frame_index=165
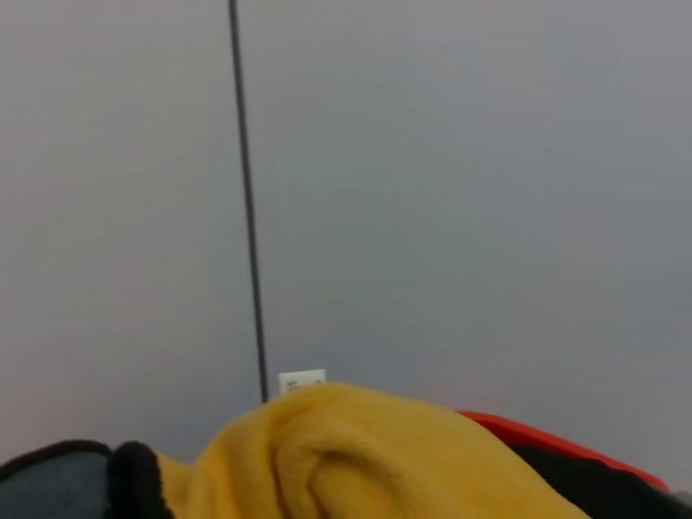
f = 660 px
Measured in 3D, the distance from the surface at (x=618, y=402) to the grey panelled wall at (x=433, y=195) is 20.8 cm.
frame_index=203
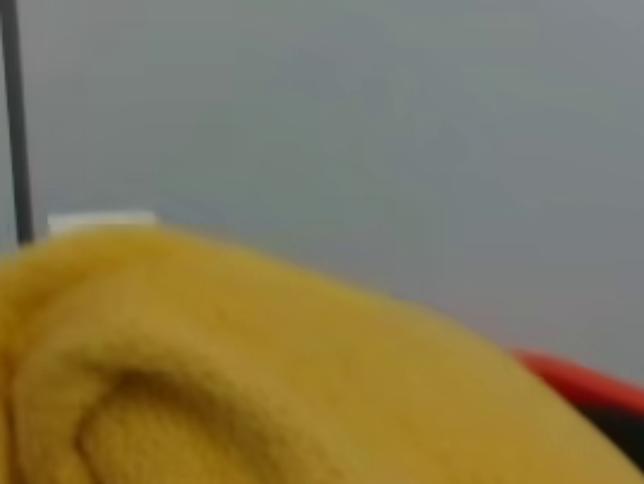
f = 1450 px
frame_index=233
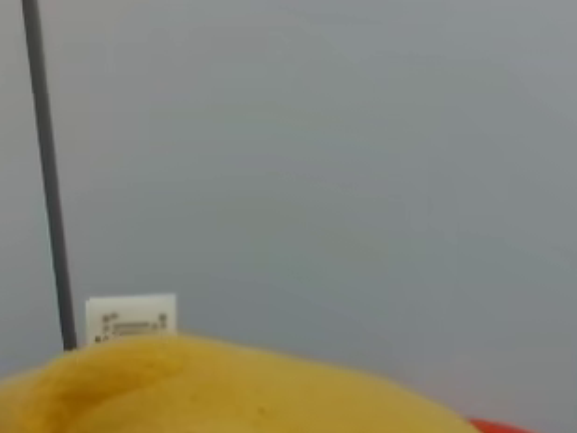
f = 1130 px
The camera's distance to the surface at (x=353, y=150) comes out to 33.1 cm.
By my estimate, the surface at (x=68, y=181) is 30.6 cm from the camera.
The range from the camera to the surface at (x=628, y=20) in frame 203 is 37.0 cm.
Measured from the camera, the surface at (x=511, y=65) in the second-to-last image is 36.2 cm away.
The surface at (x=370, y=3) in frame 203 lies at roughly 33.9 cm from the camera.
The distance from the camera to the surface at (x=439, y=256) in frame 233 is 35.5 cm.
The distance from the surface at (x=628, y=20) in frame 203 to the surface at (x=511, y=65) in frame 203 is 3.3 cm.
